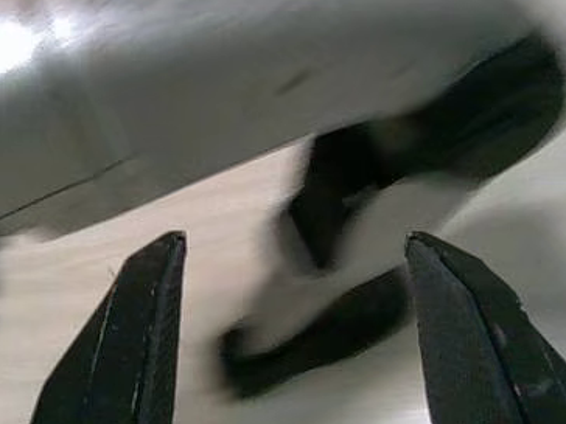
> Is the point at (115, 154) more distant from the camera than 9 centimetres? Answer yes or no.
yes
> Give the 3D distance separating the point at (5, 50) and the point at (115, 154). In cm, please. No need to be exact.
Close to 4 centimetres.
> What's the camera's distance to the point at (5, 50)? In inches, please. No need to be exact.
Close to 6 inches.
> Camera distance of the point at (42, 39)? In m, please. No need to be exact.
It's about 0.15 metres away.
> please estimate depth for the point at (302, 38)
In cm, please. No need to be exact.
18 centimetres, roughly.
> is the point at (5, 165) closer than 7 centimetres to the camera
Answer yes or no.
no
